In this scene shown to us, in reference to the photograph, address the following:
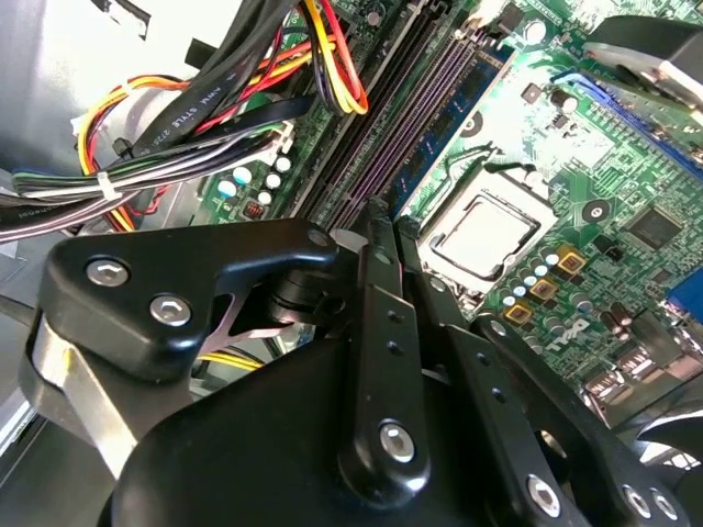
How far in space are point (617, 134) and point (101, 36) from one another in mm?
217

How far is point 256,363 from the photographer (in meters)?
0.225

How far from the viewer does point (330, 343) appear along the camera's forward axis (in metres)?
0.088

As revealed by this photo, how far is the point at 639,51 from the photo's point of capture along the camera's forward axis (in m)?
0.110

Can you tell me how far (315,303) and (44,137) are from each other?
0.177m

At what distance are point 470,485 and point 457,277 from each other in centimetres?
14.8

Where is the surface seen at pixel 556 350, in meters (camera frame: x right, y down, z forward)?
(0.116, 0.050, 0.244)

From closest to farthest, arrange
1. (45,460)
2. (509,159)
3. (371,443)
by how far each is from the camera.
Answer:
(371,443) < (509,159) < (45,460)

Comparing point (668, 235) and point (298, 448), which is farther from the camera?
point (668, 235)

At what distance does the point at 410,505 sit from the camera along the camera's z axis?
6.2cm

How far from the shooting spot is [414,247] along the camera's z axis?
146mm

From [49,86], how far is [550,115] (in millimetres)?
214

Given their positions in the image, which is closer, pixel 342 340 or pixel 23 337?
pixel 342 340

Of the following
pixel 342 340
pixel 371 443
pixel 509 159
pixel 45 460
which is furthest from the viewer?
pixel 45 460

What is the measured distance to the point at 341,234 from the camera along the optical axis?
0.135 meters

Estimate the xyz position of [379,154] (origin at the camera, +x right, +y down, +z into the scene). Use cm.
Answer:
(1.2, -4.4, 18.0)

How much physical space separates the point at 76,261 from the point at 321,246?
0.183ft

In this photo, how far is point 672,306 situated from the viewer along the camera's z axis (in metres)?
0.221

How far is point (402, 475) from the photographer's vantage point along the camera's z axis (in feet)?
0.192

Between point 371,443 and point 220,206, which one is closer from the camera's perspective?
point 371,443

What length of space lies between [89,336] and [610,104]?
18.0 centimetres

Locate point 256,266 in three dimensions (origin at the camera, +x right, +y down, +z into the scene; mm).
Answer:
(-20, 1, 95)

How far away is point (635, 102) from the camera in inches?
5.33
